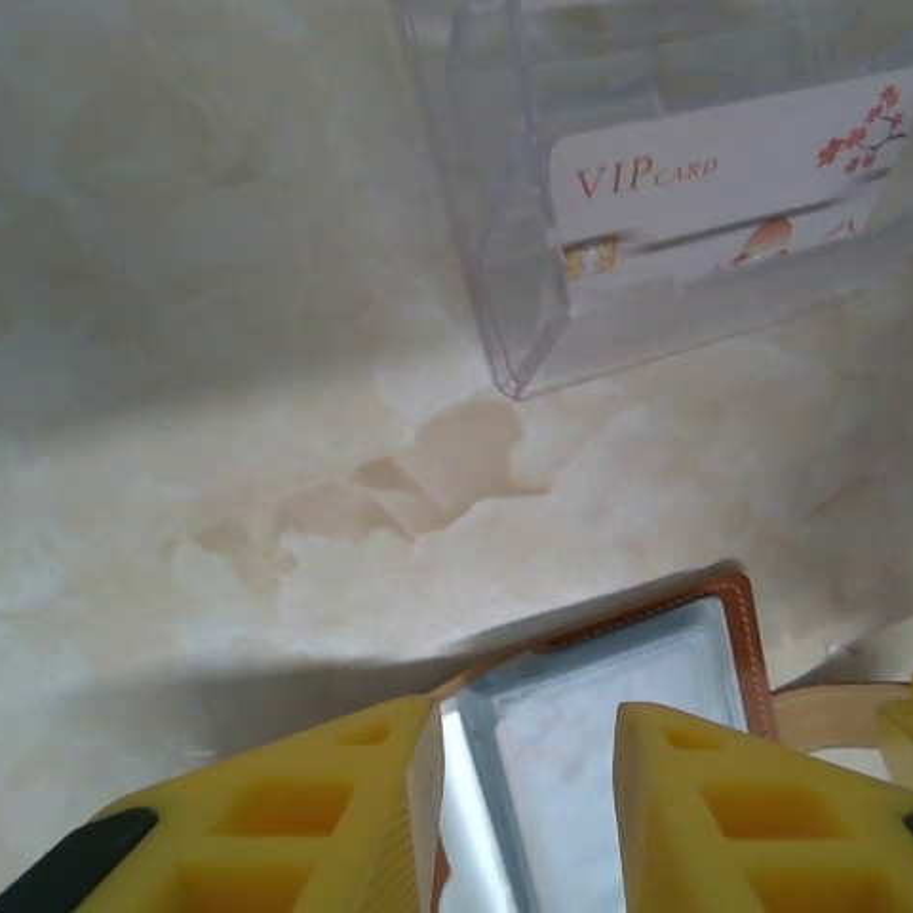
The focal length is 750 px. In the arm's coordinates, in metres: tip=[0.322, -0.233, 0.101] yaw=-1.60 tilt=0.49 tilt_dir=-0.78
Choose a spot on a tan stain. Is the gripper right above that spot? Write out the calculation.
Tan stain: pixel (442, 466)
Spot straight below the gripper: (402, 573)
Offset right in the image ≈ 0.009 m
Offset up in the image ≈ 0.025 m
Image right, in the arm's axes = (cos(yaw), sin(yaw)) = (cos(-1.60), sin(-1.60)) = (-0.029, -1.000)
Image up, in the arm's axes = (-sin(yaw), cos(yaw)) = (1.000, -0.029)
Move = offset right * image right + offset up * image up = 0.009 * (-0.029, -1.000) + 0.025 * (1.000, -0.029) = (0.025, -0.010) m
Goal = tip + move = (0.322, -0.233) + (0.025, -0.010) = (0.347, -0.243) m
Length of the move = sqrt(0.025^2 + (-0.010)^2) = 0.027 m
Lined up (within 0.02 m)? 0.027 >= 0.02, so no
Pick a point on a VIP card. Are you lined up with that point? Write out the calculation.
VIP card: pixel (746, 164)
Spot straight below the gripper: (402, 573)
Offset right in the image ≈ 0.061 m
Offset up in the image ≈ 0.088 m
Image right, in the arm's axes = (cos(yaw), sin(yaw)) = (cos(-1.60), sin(-1.60)) = (-0.029, -1.000)
Image up, in the arm's axes = (-sin(yaw), cos(yaw)) = (1.000, -0.029)
Move = offset right * image right + offset up * image up = 0.061 * (-0.029, -1.000) + 0.088 * (1.000, -0.029) = (0.086, -0.064) m
Goal = tip + move = (0.322, -0.233) + (0.086, -0.064) = (0.408, -0.297) m
Length of the move = sqrt(0.086^2 + (-0.064)^2) = 0.107 m
Lined up (within 0.02 m)? 0.107 >= 0.02, so no
